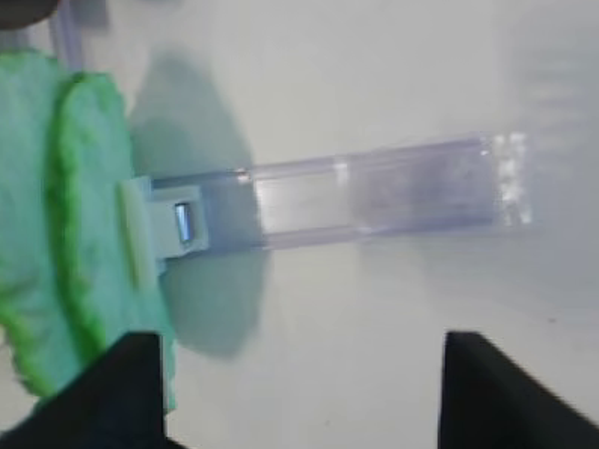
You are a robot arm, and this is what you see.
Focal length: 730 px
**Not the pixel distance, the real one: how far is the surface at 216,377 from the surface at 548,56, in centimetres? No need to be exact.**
About 18 centimetres

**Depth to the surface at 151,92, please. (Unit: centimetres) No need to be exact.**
About 29 centimetres

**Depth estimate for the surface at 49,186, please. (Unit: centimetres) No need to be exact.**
About 20 centimetres

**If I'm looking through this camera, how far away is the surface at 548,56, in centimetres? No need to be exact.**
About 27 centimetres

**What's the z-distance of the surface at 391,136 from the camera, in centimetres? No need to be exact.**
About 28 centimetres

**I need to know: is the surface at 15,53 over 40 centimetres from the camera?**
No

